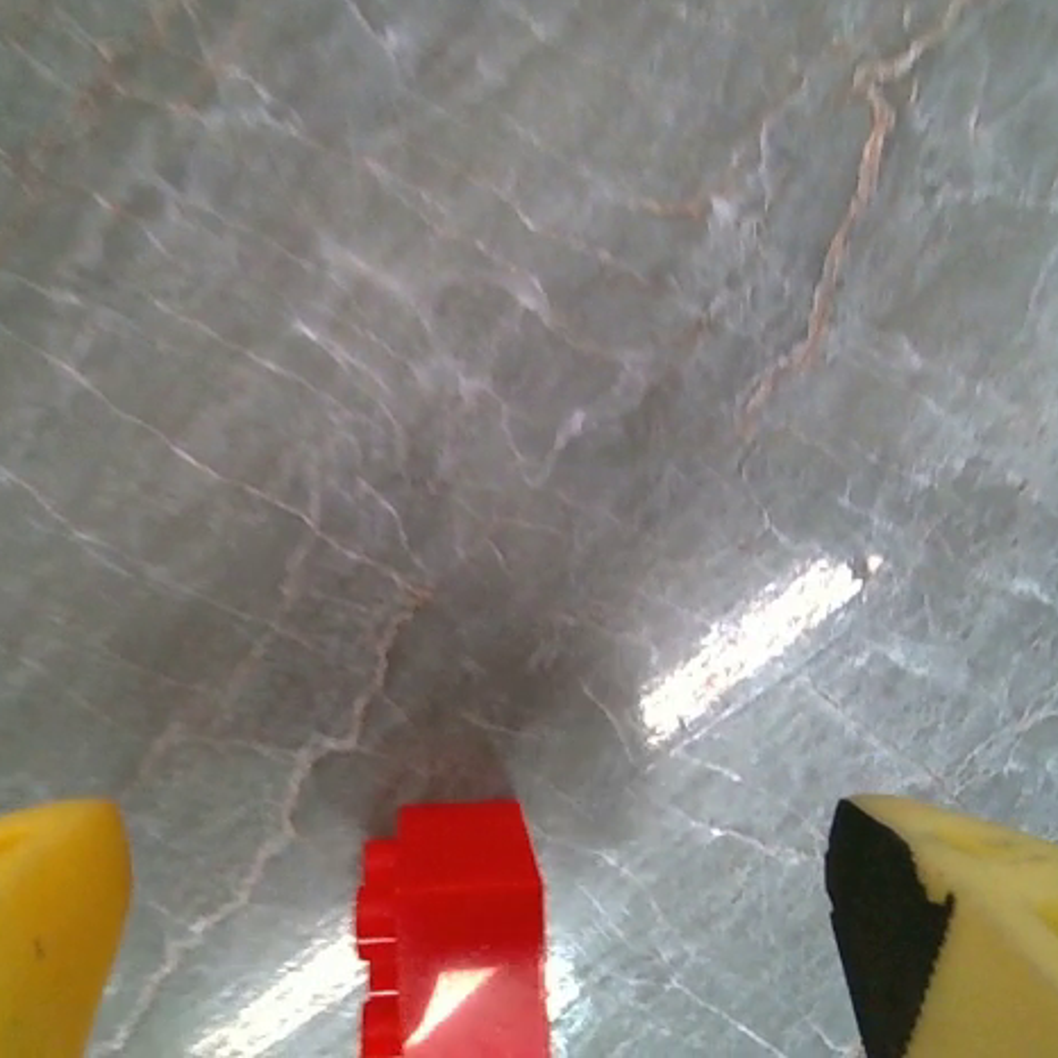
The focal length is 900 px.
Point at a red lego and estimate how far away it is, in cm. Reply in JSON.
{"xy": [448, 909], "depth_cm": 11.1}
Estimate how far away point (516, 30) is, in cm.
14.3
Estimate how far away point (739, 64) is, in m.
0.15
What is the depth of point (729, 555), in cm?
14.6
